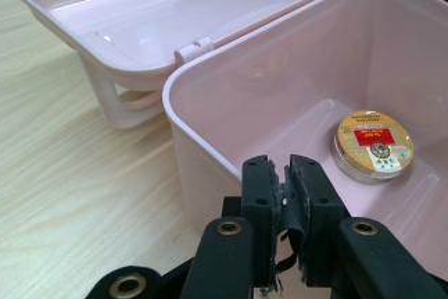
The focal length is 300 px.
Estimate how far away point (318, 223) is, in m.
0.079
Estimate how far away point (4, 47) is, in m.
0.309
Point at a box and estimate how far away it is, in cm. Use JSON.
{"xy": [405, 59], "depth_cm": 25.4}
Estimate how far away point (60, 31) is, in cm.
18.5
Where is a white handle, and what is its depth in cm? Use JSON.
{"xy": [125, 114], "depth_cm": 24.4}
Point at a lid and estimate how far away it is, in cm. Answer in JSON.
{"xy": [132, 32], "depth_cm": 21.5}
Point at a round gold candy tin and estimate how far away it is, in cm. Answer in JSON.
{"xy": [373, 143], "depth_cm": 27.0}
